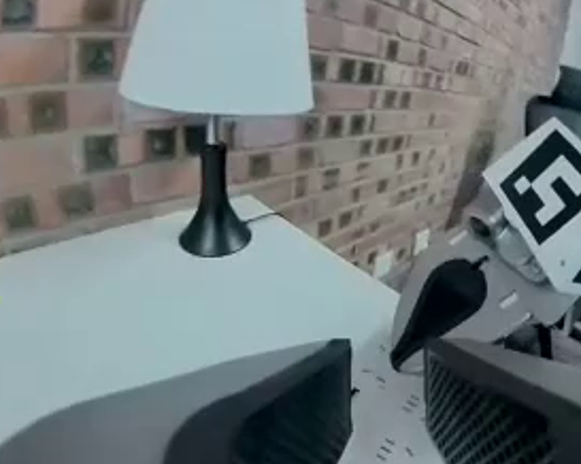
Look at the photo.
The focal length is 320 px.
<question>Along the viewing direction, how far away is the strip located at (388, 448)? [m]</question>
<answer>0.205m</answer>
<question>The spot at pixel (467, 88) or the spot at pixel (213, 235): which one is farther away from the camera?</question>
<answer>the spot at pixel (467, 88)</answer>
<question>In this image, which is closer: the spot at pixel (273, 392) or the white-shaded lamp located at (218, 56)?</question>
<answer>the spot at pixel (273, 392)</answer>
